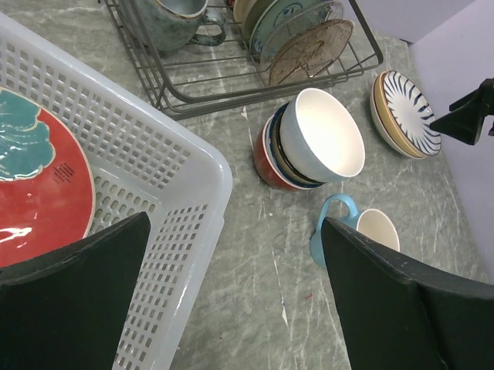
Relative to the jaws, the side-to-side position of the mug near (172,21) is 7.9 centimetres to the left.
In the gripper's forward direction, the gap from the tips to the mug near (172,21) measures 27.1 centimetres.
